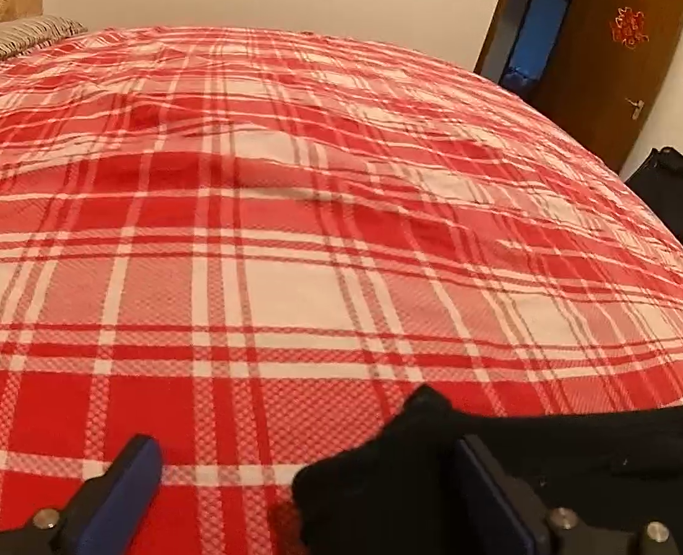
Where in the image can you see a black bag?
(679, 192)

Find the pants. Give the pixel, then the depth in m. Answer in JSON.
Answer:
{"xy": [376, 507], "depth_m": 0.090}

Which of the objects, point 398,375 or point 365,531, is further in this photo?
point 398,375

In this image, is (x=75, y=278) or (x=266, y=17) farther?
(x=266, y=17)

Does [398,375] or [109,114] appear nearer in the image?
[398,375]

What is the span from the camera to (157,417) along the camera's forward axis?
11.0 cm

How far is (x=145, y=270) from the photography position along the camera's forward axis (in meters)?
0.157

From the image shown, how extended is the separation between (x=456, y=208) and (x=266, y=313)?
19.9 cm

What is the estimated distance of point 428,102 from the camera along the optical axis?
1.871ft

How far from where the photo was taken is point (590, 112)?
2.106 meters

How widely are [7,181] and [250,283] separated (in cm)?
20.8

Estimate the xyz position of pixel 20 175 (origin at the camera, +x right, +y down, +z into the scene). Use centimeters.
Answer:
(-22.4, -8.5, 19.2)

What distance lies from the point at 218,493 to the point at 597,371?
0.755ft

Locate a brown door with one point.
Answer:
(617, 55)

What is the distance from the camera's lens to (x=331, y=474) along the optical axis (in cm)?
9.5

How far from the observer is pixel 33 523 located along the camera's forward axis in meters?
0.051

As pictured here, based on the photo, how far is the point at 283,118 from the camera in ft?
1.108

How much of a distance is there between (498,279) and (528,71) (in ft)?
15.455

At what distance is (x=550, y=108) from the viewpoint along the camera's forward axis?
8.102 feet

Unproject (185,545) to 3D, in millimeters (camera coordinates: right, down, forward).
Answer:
(-44, 77, 82)
